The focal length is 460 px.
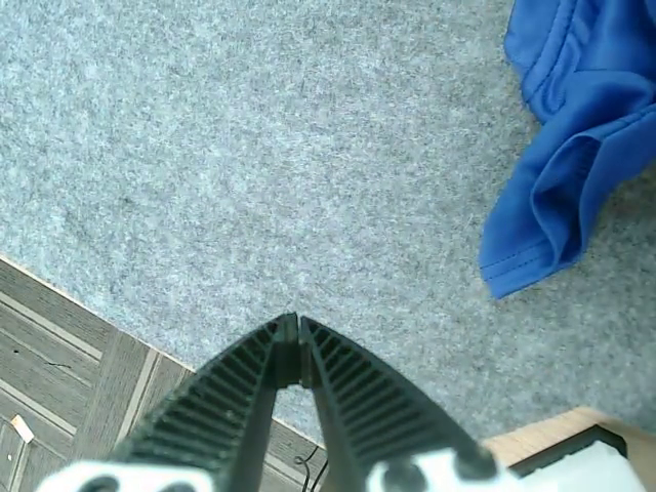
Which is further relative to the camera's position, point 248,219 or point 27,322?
point 27,322

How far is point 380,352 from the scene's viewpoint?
9.75 inches

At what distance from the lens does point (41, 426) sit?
3.758 feet

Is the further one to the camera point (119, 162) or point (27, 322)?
point (27, 322)

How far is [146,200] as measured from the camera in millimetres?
275

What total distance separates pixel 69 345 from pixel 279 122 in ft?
3.515

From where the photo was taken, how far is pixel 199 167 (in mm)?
263

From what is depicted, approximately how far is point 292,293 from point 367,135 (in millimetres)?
94

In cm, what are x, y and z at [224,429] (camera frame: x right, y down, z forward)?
(-1.9, 3.4, 8.7)

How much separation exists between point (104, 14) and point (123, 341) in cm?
92.9

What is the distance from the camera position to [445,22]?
218 mm

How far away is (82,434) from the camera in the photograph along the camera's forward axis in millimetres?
1118

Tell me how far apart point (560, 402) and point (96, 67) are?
30.9 centimetres

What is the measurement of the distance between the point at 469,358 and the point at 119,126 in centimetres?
23.5

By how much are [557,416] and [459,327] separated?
0.203 ft

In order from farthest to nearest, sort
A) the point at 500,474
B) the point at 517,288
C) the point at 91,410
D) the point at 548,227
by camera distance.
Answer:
the point at 91,410
the point at 517,288
the point at 548,227
the point at 500,474

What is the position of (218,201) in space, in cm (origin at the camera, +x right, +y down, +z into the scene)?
(-6.1, -2.6, 26.2)

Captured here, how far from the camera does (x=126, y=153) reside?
0.898ft

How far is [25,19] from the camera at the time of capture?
282mm

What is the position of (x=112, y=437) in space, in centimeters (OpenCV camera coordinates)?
(-50.6, 45.0, 110.1)

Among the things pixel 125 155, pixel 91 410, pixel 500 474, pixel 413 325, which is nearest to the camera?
pixel 500 474

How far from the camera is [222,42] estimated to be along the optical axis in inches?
9.81

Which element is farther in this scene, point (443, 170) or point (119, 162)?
point (119, 162)
